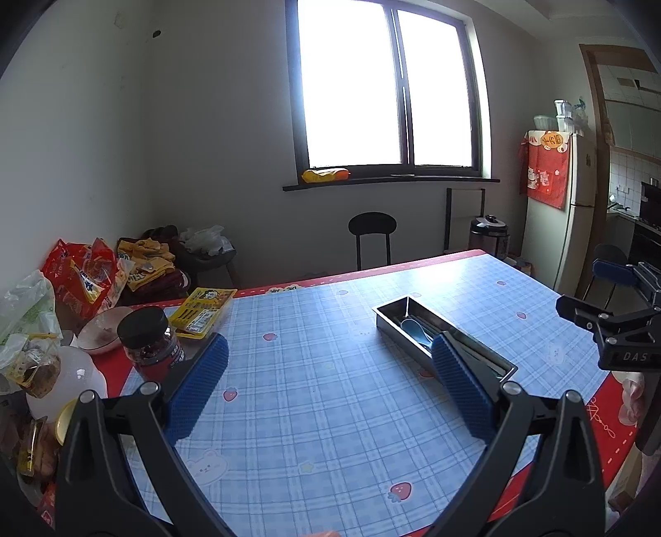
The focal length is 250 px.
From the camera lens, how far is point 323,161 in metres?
1.407

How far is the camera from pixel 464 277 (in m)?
0.652

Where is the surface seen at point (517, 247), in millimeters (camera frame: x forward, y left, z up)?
(1796, -1638, 156)

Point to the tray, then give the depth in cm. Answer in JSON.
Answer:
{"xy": [384, 316], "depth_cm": 46.5}

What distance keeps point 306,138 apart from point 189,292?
3.288 ft

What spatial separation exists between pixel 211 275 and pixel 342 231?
766 mm

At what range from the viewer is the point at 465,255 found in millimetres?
786

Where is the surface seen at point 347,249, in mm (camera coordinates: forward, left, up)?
(1477, -99, 89)

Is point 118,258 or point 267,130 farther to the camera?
point 267,130

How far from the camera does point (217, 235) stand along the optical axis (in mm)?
1091

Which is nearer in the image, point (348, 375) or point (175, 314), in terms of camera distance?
point (348, 375)

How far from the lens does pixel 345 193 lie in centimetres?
136.8

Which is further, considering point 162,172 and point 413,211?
point 413,211

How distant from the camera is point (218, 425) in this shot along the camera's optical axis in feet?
0.963

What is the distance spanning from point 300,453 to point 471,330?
0.390m

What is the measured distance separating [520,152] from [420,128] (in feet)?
2.856

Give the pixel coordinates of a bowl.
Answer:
(103, 331)

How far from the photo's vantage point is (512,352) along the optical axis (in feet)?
1.196

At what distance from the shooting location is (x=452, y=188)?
1509 mm

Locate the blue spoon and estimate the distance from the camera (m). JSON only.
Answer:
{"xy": [417, 333], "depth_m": 0.434}
